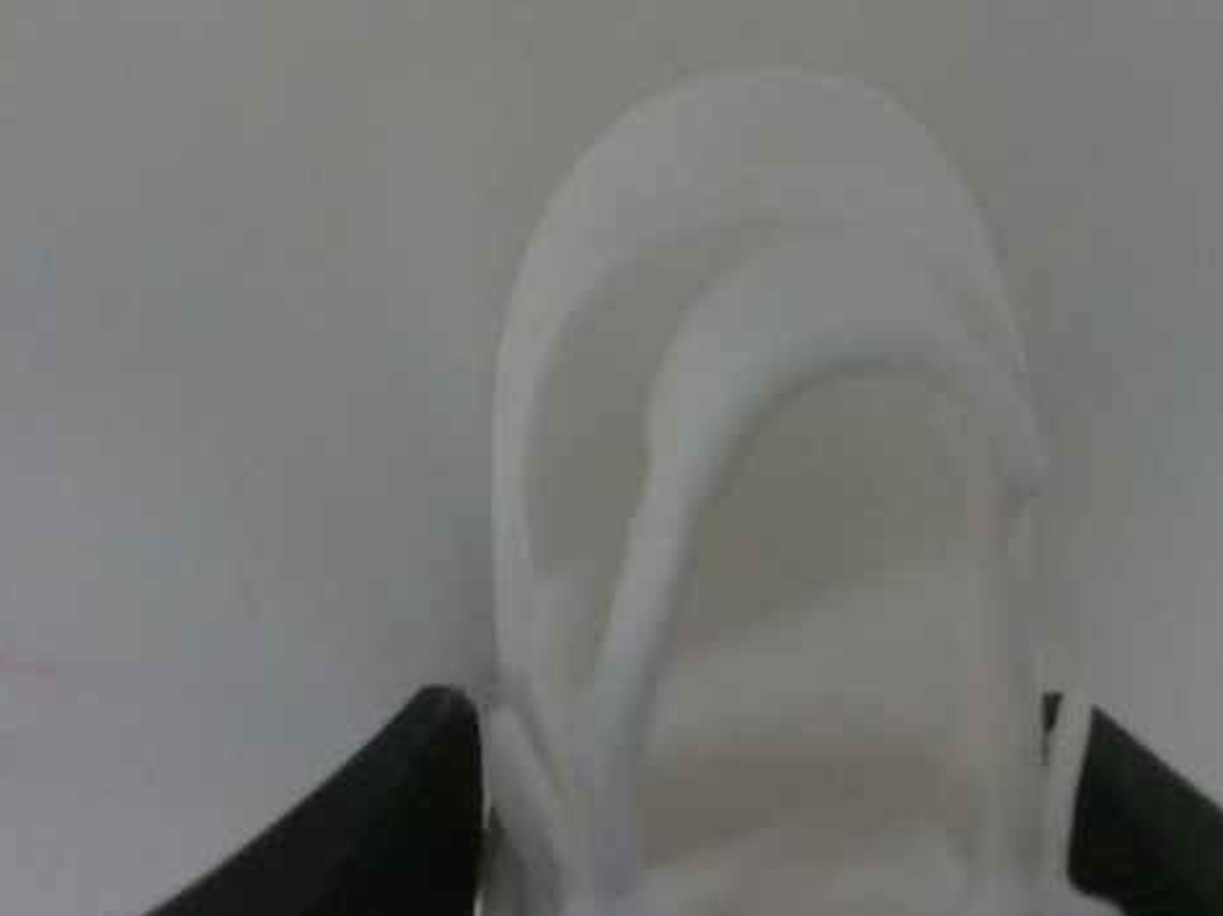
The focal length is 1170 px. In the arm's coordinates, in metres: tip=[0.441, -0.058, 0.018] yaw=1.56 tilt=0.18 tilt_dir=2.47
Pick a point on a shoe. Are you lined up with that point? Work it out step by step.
Shoe: pixel (753, 389)
Going straight down, the gripper lands at: (724, 764)
Offset right in the picture ≈ 0.003 m
Offset up in the picture ≈ 0.040 m
Picture right, in the arm's axes = (cos(yaw), sin(yaw)) = (cos(1.56), sin(1.56)) = (0.011, 1.000)
Picture up, in the arm's axes = (-sin(yaw), cos(yaw)) = (-1.000, 0.011)
Move = offset right × picture right + offset up × picture up = 0.003 × (0.011, 1.000) + 0.040 × (-1.000, 0.011) = (-0.040, 0.003) m
Target = tip + move = (0.441, -0.058) + (-0.040, 0.003) = (0.401, -0.055) m
Distance to move = √((-0.040)² + 0.003²) = 0.040 m
Lined up (within 0.02 m)? 0.040 ≥ 0.02, so no
